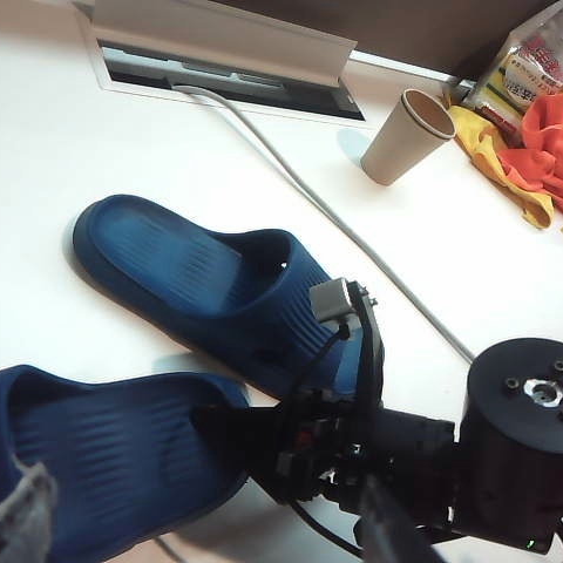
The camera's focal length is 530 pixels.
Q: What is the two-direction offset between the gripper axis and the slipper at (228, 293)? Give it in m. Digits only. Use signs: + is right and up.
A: -0.016, -0.141
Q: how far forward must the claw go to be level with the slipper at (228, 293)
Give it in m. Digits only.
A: 0.314
